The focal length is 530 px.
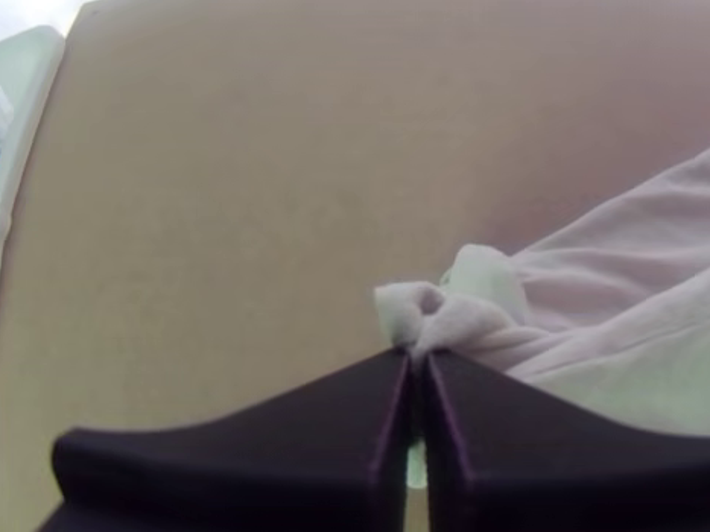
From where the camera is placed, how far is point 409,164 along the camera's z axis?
0.31 m

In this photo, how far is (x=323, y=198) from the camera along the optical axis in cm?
29.9

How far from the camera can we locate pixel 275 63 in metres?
0.36

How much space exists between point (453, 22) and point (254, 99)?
6.54 inches

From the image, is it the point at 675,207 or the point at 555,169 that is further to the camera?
the point at 555,169

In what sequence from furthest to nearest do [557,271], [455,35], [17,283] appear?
[455,35] → [17,283] → [557,271]

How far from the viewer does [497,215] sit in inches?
11.19

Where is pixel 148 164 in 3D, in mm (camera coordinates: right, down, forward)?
(-137, -63, 322)

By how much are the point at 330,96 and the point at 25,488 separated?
30.8 cm

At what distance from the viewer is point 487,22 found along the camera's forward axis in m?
0.37

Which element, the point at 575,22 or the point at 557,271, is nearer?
the point at 557,271

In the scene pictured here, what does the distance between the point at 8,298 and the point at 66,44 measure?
259mm

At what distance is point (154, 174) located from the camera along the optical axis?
31.8 cm

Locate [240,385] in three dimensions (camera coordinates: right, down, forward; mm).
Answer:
(-56, 59, 250)

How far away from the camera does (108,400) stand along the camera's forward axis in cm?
24.9

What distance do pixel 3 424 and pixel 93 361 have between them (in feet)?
0.24

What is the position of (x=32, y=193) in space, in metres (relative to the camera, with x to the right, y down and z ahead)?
(-0.231, -0.046, 0.320)

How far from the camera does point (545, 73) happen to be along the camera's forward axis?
338mm

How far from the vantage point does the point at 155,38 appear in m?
0.39

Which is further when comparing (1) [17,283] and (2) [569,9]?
(2) [569,9]

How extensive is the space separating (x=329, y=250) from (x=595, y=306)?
0.14m

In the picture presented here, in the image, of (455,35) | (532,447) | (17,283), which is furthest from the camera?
(455,35)

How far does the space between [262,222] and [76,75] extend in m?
0.24
